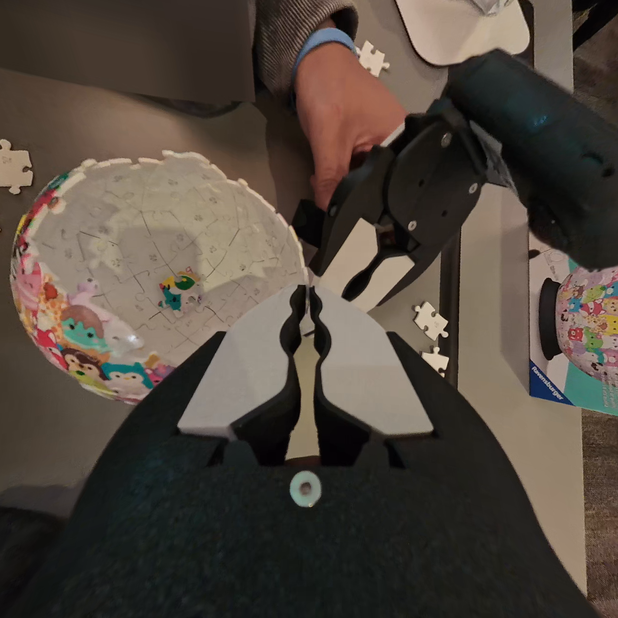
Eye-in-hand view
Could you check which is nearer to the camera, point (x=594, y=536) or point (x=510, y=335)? point (x=510, y=335)
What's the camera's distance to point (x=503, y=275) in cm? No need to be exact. 28
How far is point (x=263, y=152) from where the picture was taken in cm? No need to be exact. 23
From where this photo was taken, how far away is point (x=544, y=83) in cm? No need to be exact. 10
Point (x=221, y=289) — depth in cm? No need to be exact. 21
